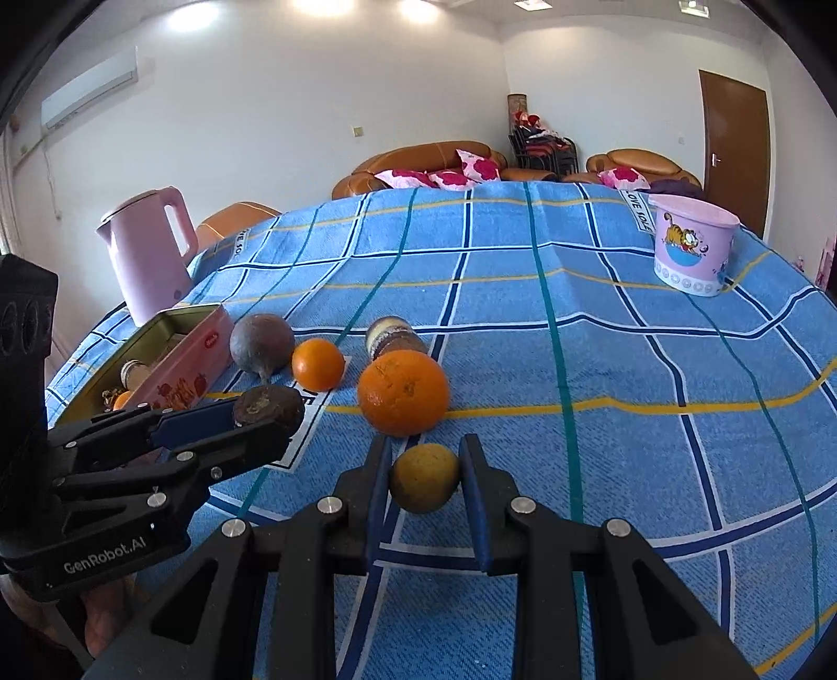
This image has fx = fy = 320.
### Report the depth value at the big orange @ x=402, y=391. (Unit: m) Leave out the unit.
0.147

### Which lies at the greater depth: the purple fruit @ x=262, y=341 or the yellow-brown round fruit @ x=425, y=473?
purple fruit

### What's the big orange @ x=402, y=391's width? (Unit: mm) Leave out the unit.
45

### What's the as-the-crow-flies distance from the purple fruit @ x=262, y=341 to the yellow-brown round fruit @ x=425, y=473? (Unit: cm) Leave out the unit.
15.6

